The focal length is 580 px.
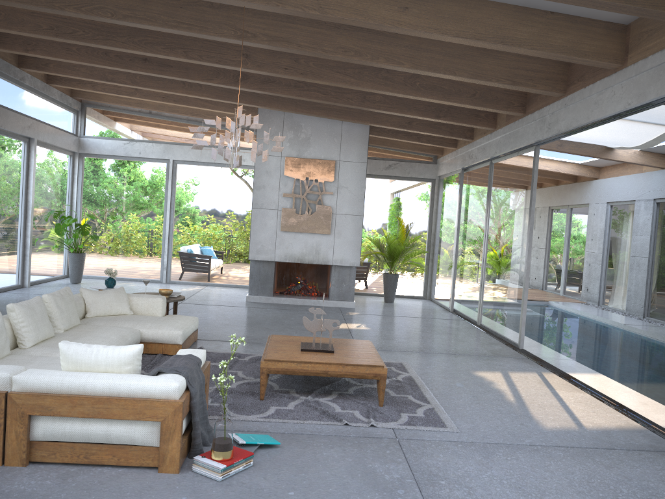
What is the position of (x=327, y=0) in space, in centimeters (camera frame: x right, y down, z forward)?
(-4, -222, 516)

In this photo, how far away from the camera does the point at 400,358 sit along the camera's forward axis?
21.9 feet

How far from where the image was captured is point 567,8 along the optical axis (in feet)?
16.9

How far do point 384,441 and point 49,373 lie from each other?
2.21 m

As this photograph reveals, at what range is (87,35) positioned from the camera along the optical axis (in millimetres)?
7335

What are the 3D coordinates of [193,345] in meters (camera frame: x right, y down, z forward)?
(-1.59, 1.11, 6.61)

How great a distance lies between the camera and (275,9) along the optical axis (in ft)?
17.1

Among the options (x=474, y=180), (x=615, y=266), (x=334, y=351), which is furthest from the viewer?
(x=615, y=266)

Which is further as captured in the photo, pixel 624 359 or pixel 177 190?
pixel 177 190

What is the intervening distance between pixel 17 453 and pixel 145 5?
4.81 meters

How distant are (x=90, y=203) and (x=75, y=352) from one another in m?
9.84

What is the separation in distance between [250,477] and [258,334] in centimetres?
427

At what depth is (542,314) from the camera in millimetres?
12145

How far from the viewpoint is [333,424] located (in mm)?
4290

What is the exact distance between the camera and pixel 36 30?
7.30 m

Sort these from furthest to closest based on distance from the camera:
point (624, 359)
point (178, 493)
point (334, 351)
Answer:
point (624, 359), point (334, 351), point (178, 493)

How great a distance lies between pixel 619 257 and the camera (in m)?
13.1

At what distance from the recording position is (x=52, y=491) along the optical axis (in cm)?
299

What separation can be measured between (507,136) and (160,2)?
5.01m

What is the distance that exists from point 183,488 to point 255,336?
13.9 feet

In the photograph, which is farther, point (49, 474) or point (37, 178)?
point (37, 178)

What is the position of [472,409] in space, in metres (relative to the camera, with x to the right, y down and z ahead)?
(1.20, 1.36, 4.93)

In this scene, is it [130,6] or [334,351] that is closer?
[334,351]
